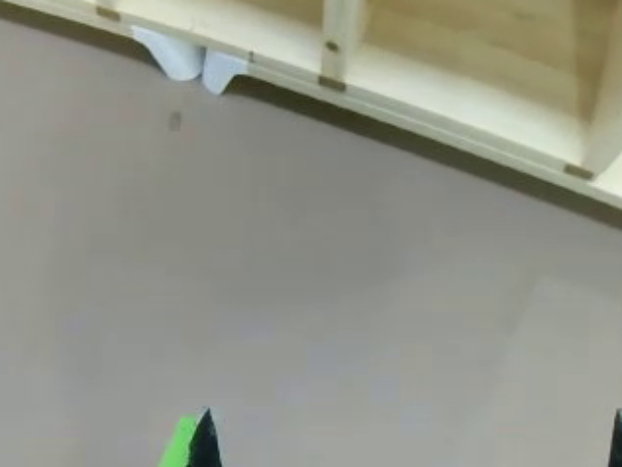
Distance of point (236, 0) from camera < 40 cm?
Nope
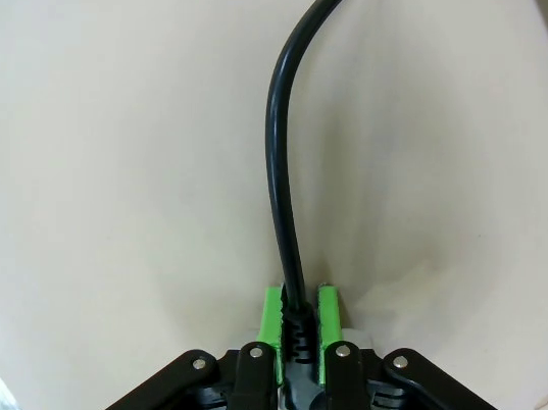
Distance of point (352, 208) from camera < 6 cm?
Nope
